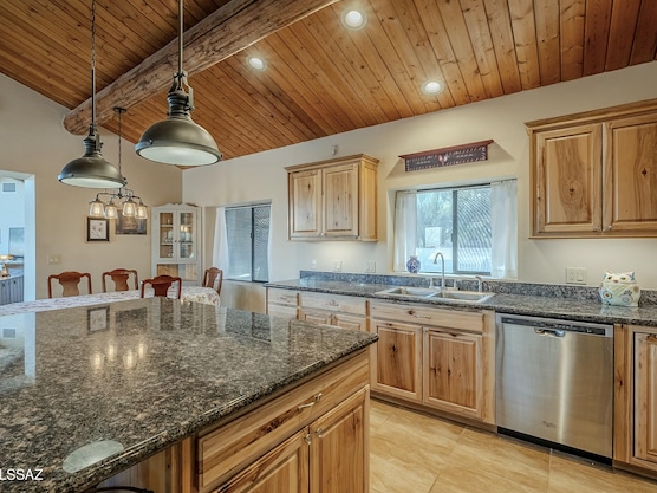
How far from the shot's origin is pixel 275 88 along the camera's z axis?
340 centimetres

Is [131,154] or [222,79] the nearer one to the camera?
[222,79]

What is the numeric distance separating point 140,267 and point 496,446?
17.1 feet

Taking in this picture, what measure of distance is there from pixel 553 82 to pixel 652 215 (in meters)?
1.28

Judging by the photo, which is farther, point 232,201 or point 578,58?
point 232,201

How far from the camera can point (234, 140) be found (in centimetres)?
448

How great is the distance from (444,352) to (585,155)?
1.72 m

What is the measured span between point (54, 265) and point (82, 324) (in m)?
3.54

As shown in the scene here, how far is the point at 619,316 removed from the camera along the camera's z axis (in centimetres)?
205

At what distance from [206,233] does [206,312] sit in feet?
12.2

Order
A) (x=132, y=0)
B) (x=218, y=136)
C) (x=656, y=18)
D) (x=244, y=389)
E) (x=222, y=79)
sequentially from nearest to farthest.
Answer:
(x=244, y=389), (x=656, y=18), (x=132, y=0), (x=222, y=79), (x=218, y=136)

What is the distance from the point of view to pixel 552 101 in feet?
9.10

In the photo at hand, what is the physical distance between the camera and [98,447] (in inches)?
27.3

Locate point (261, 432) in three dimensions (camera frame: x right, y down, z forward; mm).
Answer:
(-209, 573, 1031)

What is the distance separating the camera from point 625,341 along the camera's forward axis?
2.02 metres

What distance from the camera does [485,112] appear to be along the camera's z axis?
10.0 ft

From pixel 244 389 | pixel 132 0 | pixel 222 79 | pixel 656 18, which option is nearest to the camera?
pixel 244 389

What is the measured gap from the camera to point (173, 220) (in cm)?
536

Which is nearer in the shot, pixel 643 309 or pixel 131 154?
pixel 643 309

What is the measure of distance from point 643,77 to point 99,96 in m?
5.21

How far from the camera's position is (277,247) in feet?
14.9

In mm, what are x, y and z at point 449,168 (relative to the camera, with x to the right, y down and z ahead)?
(1151, -747, 3237)

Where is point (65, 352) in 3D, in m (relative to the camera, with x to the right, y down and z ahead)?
(-1.06, 0.43, 1.31)
